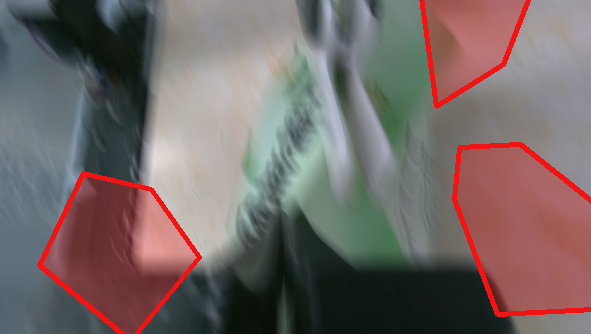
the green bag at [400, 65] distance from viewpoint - 18.2 centimeters
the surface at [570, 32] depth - 28.8 centimeters
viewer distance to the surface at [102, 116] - 46.4 centimeters
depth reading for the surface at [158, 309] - 3.1 centimeters
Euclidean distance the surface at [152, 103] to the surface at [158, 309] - 47.3 centimeters
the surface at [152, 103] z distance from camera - 44.9 centimeters
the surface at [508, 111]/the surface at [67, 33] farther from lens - the surface at [67, 33]
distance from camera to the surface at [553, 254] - 24.9 centimeters
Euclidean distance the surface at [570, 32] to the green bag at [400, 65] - 23.4 centimeters
